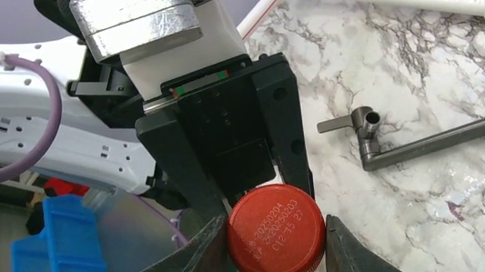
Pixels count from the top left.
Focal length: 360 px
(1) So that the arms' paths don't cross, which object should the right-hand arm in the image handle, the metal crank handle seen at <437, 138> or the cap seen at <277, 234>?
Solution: the metal crank handle
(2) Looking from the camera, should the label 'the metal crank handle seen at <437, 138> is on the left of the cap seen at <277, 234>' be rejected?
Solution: yes
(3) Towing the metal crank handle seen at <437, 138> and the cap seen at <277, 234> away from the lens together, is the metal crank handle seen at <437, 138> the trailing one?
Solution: no
